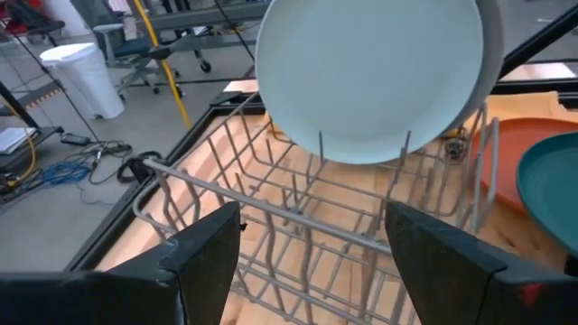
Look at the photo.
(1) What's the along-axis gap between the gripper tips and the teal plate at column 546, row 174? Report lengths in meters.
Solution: I'd say 0.205 meters.
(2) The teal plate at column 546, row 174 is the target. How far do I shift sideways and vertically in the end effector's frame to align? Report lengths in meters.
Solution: Shift 0.274 meters right and 0.065 meters down.
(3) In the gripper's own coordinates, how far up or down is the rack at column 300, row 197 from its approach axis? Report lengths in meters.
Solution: It's 0.131 meters down in the gripper's frame.
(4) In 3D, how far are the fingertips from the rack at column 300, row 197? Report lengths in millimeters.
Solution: 312 millimeters away.
